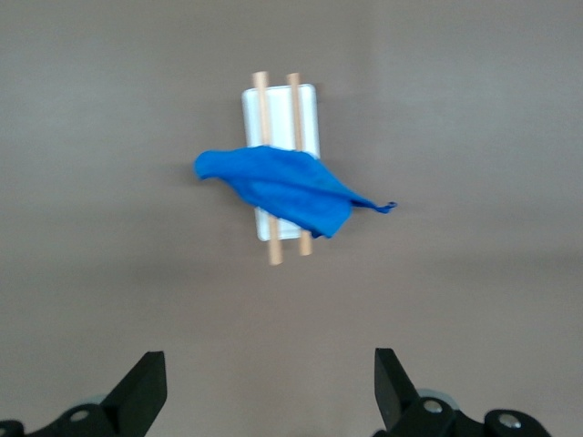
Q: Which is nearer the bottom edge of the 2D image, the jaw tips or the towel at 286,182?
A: The jaw tips.
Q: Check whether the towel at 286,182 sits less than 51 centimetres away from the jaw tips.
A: Yes.
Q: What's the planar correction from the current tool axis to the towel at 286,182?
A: Right: 0.1 centimetres, up: 8.7 centimetres.
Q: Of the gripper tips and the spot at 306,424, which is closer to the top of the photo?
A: The gripper tips.
